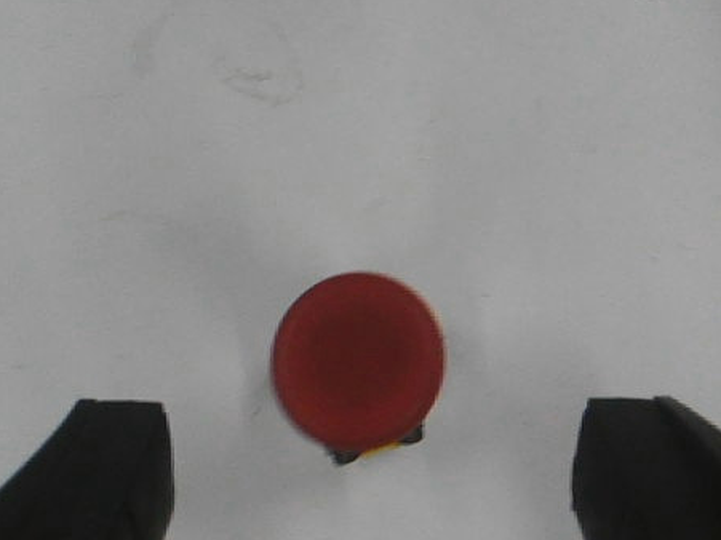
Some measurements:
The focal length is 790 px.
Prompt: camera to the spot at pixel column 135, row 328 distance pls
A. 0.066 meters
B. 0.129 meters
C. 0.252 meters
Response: C.

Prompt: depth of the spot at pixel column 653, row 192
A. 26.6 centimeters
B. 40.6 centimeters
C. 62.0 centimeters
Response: A.

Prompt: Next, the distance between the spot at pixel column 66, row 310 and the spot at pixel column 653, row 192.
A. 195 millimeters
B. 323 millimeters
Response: A.

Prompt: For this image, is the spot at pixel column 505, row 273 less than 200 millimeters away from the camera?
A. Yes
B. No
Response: B.

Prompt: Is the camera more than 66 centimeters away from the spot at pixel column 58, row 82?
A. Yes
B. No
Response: B.

